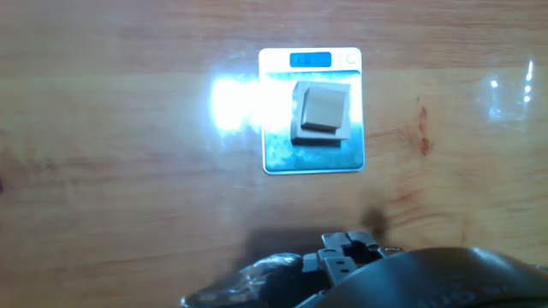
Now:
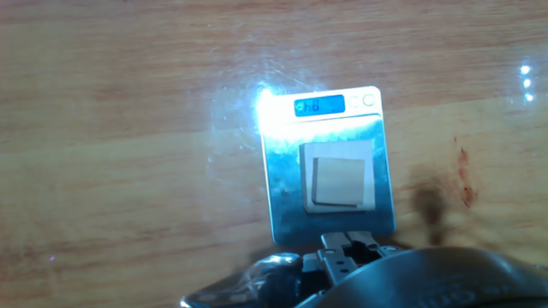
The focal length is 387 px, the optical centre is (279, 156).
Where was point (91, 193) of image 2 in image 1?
[109, 117]
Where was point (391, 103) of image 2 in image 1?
[369, 65]
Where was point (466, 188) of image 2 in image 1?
[423, 139]
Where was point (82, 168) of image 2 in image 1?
[103, 95]
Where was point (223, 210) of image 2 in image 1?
[223, 141]
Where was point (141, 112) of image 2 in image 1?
[159, 52]
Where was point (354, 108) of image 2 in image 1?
[338, 64]
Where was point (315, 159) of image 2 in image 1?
[306, 92]
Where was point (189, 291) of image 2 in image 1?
[188, 207]
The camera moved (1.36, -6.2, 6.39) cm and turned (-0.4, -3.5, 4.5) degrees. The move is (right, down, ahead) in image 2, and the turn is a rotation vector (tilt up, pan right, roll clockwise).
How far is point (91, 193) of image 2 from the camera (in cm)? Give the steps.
Same point in image 1: (109, 117)
Lens distortion: small
With the camera's turn undone = (109, 117) rotated by (0.4, 3.5, -4.5) degrees = (134, 127)
Parallax in y = 127 - 193 = -66 px
Pixels from centre = 127 - 156 = -29 px
Depth = (focal length * move down - pixels from centre * move ahead) / parallax = (387 * (-6.2) - (-29) * 6.39) / (-66) = (-2399.4 - (-185.31)) / (-66) = -2214.09 / (-66) = 33.5 cm
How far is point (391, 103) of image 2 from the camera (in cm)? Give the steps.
Same point in image 1: (369, 65)
Lens distortion: small
With the camera's turn undone = (369, 65) rotated by (0.4, 3.5, -4.5) degrees = (387, 53)
Parallax in y = 53 - 103 = -50 px
Pixels from centre = 53 - 156 = -103 px
Depth = (focal length * move down - pixels from centre * move ahead) / parallax = (387 * (-6.2) - (-103) * 6.39) / (-50) = (-2399.4 - (-658.17)) / (-50) = -1741.23 / (-50) = 34.8 cm
